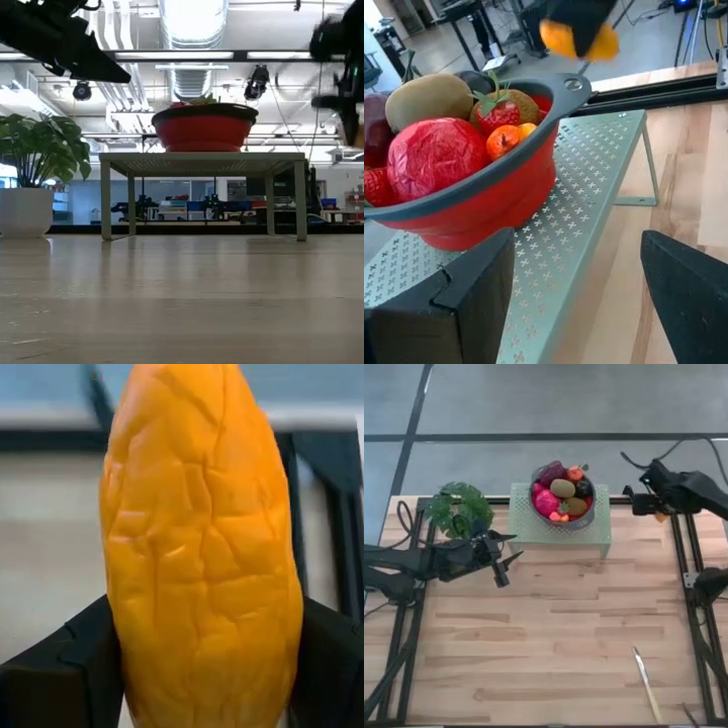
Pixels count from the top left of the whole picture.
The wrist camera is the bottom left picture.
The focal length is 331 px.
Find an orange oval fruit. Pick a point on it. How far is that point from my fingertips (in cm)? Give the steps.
Where the fingertips would meet: at (206, 600), depth ≈ 10.9 cm
Orange oval fruit: at (201, 537), depth ≈ 7.0 cm
Forward = object depth - fingertip depth = 7.0 - 10.9 = -3.9 cm
Right of the fingertips ≈ -0.5 cm
Down from the fingertips ≈ -2.0 cm
Straight-line distance = √(forward² + right² + down²) = √((-3.9)² + (-0.5)² + (-2.0)²) = 4.4 cm
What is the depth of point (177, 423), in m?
0.069
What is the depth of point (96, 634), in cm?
7.0
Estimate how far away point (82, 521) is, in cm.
26.4
